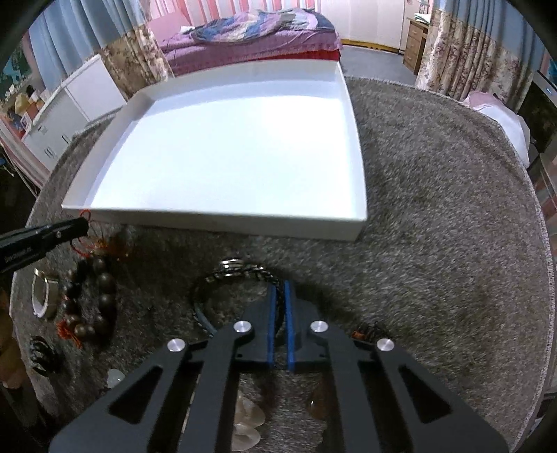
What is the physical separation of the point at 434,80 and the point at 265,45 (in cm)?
141.9

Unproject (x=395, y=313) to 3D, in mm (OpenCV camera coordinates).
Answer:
(80, 58, 124)

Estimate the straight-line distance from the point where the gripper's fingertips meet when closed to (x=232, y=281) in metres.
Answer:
0.04

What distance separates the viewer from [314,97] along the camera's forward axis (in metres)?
0.23

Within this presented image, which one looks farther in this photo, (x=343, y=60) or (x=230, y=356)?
(x=343, y=60)

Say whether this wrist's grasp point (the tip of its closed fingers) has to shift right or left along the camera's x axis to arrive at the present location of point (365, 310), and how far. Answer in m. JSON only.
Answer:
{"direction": "right", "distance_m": 0.057}

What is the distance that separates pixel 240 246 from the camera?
0.16 metres

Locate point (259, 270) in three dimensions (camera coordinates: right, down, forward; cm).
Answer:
(-1.4, 2.8, 14.7)

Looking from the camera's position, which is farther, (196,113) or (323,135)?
(196,113)

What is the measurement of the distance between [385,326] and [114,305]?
0.717 ft

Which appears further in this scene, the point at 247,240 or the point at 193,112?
the point at 193,112

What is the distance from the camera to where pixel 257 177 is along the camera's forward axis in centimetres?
18.1

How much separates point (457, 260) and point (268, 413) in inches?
7.28

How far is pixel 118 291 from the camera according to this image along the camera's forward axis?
14.9cm

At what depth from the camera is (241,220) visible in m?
0.14

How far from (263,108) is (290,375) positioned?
0.862 ft

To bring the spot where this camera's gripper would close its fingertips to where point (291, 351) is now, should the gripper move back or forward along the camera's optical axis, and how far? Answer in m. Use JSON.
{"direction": "back", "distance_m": 0.058}

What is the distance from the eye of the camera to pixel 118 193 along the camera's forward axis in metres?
0.20

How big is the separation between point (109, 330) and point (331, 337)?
0.19 metres

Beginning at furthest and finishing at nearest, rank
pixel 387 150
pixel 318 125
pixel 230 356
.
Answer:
pixel 318 125, pixel 387 150, pixel 230 356

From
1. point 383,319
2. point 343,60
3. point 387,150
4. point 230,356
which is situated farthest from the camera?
point 343,60

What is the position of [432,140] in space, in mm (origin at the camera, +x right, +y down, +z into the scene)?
(178, -103, 187)

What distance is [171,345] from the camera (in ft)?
0.21

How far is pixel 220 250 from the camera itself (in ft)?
0.52

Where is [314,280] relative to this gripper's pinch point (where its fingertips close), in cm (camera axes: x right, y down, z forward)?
(2.2, -0.2, 1.2)

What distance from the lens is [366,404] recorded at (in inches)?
1.61

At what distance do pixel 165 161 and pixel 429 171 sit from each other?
0.910ft
